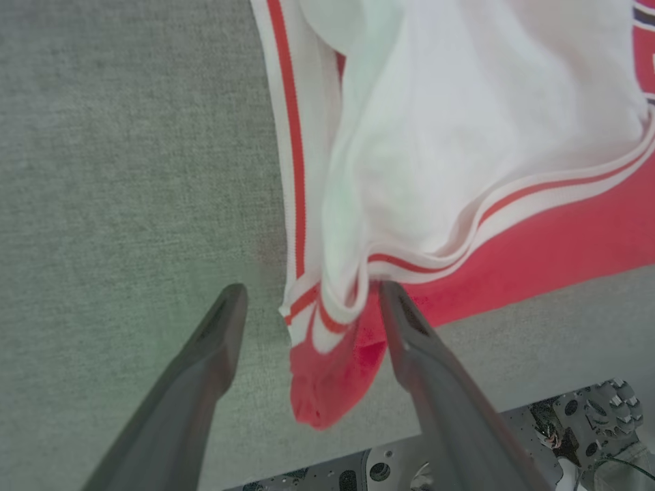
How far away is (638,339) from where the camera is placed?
192 millimetres

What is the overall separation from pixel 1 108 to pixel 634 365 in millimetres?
323

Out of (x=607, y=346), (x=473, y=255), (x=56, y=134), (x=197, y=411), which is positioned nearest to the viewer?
(x=197, y=411)

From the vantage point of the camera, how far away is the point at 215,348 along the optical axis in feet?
0.247

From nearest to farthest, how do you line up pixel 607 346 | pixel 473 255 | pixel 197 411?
pixel 197 411 → pixel 473 255 → pixel 607 346

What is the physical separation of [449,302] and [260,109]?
102 mm

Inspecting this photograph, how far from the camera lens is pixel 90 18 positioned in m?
0.091

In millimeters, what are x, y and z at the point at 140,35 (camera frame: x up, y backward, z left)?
(60, -95, 54)

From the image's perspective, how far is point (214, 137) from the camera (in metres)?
0.105

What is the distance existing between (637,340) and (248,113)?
0.813 feet

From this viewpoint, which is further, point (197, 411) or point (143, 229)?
point (143, 229)

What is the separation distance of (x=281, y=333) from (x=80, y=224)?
0.076 meters

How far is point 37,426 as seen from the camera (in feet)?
0.356

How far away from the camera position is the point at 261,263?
0.118m

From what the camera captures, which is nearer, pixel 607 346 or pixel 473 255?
pixel 473 255

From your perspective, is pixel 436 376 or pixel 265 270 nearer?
pixel 436 376

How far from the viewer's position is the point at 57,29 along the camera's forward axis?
0.089m

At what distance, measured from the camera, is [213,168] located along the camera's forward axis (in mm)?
107

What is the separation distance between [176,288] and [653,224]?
0.700 ft

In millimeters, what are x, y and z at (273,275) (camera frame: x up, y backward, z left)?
(-11, -121, 19)

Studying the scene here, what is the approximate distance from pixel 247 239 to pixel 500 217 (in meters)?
0.096

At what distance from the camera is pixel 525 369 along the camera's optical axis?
0.551 feet

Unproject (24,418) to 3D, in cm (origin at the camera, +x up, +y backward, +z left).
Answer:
(-6.0, -10.7, 10.6)
